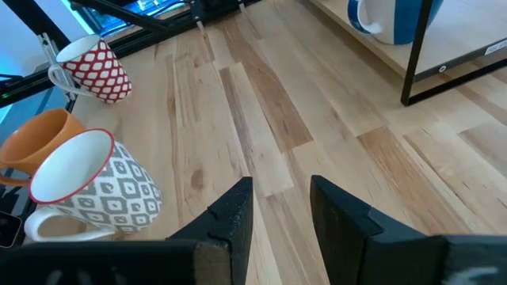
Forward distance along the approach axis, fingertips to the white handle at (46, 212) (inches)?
3.6 inches
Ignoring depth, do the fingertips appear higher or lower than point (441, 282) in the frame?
higher
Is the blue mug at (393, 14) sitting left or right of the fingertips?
right
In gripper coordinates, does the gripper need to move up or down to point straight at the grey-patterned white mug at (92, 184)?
down
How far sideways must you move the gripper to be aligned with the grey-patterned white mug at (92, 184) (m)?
left: 0.155 meters
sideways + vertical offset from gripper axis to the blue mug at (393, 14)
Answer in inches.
right: 5.3 inches / up: 3.5 inches
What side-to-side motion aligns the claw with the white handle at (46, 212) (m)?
left: 0.197 meters
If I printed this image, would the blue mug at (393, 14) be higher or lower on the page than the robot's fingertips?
higher
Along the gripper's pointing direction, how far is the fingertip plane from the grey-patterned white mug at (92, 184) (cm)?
9.8 centimeters
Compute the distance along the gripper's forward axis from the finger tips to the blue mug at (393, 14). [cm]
21.1 centimeters
